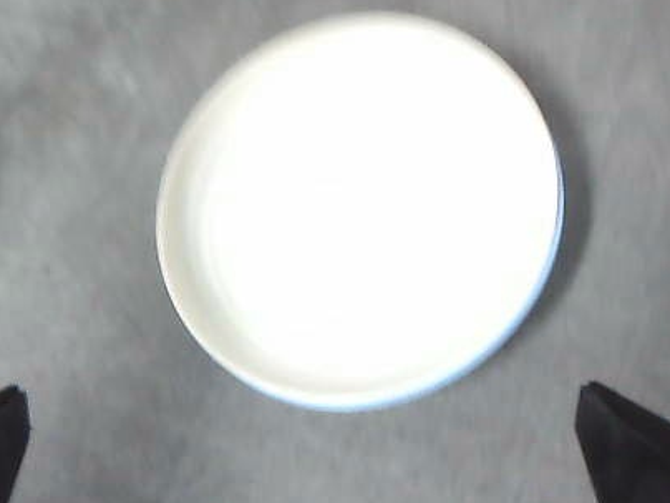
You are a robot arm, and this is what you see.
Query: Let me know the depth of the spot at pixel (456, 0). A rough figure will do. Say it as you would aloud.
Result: four hundred twenty-five millimetres
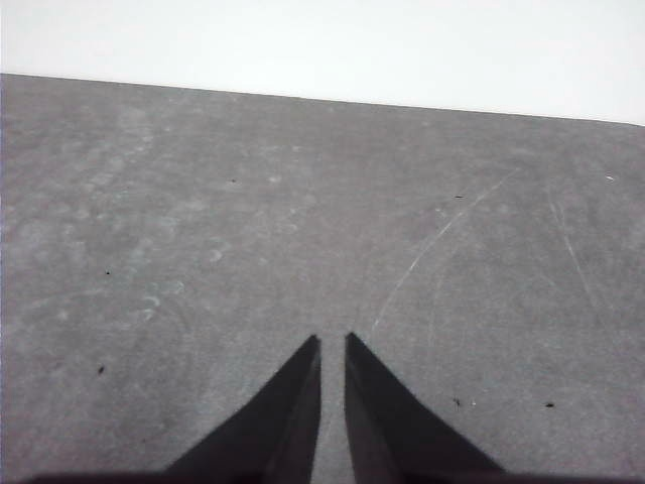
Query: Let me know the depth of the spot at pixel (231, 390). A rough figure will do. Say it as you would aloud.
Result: two hundred forty-six millimetres
